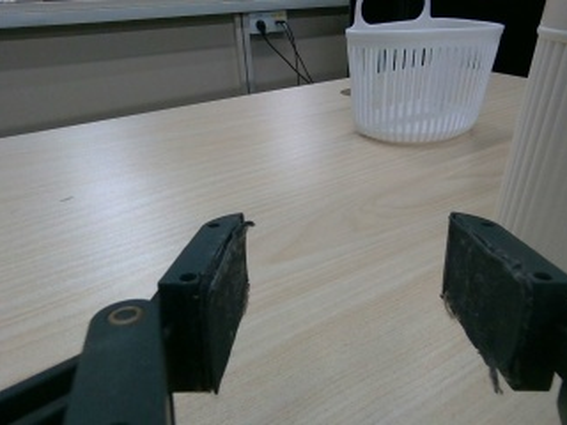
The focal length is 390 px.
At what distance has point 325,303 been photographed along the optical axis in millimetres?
183

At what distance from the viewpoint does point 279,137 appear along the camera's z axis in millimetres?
379

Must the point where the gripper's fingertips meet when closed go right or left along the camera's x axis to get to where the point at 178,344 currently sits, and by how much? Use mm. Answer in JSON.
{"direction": "left", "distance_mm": 38}

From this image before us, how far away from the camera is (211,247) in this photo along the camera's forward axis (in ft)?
0.276

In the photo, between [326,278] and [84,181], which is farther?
[84,181]

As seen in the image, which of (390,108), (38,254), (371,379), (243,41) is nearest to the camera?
(371,379)

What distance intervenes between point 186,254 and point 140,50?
1.621 m

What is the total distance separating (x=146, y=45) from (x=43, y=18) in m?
0.319

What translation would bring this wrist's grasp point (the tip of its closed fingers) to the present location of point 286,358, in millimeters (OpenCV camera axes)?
(-18, 52, 45)

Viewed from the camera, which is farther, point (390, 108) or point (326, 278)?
point (390, 108)

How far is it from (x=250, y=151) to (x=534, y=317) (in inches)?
12.03

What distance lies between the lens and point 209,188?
0.293 meters

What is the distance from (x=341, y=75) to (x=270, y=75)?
1.298 ft

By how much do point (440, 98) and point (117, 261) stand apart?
27.5 cm

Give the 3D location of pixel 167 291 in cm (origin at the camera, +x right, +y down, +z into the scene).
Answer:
(-2.1, 1.4, 7.1)

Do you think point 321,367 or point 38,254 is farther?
point 38,254

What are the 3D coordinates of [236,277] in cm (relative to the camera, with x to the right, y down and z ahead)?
(-1.1, 1.5, 9.3)

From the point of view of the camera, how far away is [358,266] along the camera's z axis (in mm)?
205

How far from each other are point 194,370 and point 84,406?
26 millimetres

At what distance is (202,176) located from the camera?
31.4 cm

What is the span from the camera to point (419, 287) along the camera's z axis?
187mm

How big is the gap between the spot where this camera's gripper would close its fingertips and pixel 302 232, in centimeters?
12.4

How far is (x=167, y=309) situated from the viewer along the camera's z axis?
0.071 meters

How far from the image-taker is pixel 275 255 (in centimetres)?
21.8

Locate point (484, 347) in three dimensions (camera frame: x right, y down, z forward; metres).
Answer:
(0.044, 0.030, 0.080)

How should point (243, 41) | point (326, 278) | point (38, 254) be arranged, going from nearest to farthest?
point (326, 278), point (38, 254), point (243, 41)

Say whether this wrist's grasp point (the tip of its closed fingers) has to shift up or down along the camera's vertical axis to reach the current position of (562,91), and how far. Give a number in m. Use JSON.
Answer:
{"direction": "up", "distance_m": 0.055}
